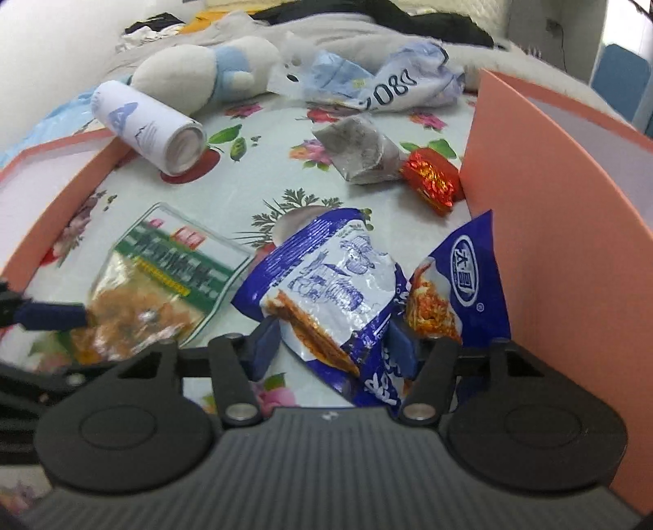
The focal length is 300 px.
Measured from the camera, the point at column 473, row 65 sits behind the point at column 473, row 453 by 409mm.
The distance between the lens and the point at column 300, row 137 is 322mm.
The actual distance between the point at column 334, row 21 and the point at column 279, row 211 is close to 523mm.
The distance between the lens and the point at column 334, row 21 is 500mm.
Measured point to point, the point at column 473, row 65 and the point at column 149, row 182 are 570mm apart.
Along the camera's viewing axis, the point at column 96, row 153 is 261mm out.
The straight-line distance between the point at column 96, row 153 and the point at column 473, row 453 is 399mm.
